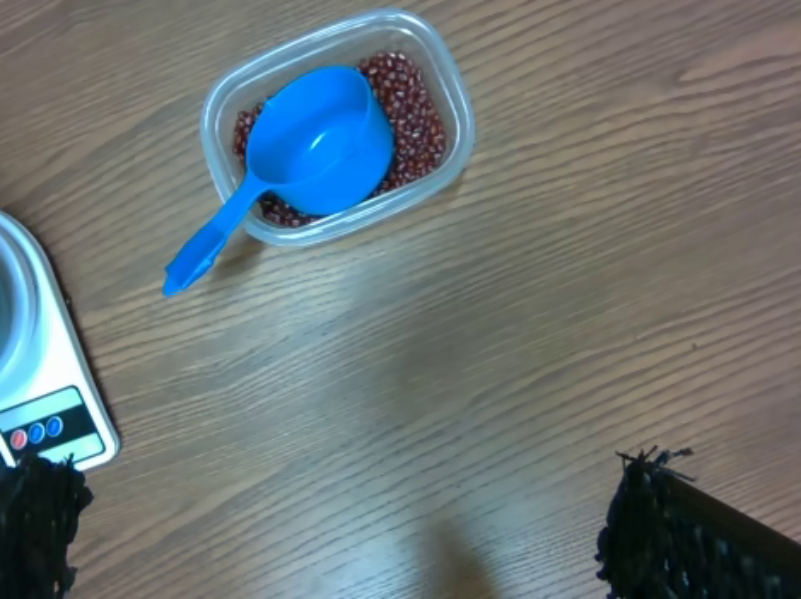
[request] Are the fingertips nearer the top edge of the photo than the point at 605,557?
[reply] yes
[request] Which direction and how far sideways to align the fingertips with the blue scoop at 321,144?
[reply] left: 1.9 cm
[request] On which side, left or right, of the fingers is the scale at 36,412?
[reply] left
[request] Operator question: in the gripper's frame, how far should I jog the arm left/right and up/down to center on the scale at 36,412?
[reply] left: 22.8 cm / down: 17.5 cm
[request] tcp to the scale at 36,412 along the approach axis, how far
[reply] around 25.2 cm
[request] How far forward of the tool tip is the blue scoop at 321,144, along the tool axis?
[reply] around 27.7 cm
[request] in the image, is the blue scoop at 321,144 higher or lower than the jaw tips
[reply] higher
